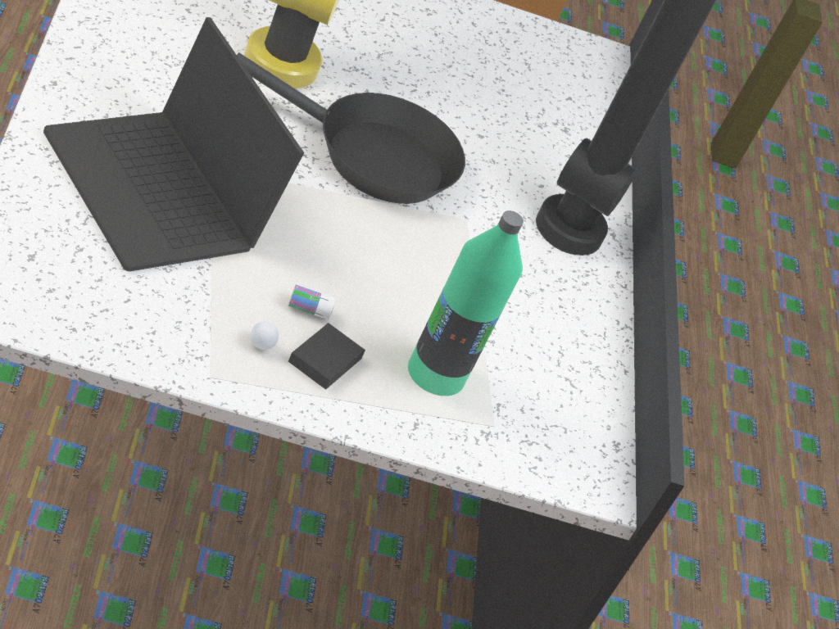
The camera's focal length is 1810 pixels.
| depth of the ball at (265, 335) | 8.2 ft |
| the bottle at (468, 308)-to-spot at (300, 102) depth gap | 1.4 ft |
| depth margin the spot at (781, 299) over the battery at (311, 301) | 5.5 ft |
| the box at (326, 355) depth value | 8.3 ft |
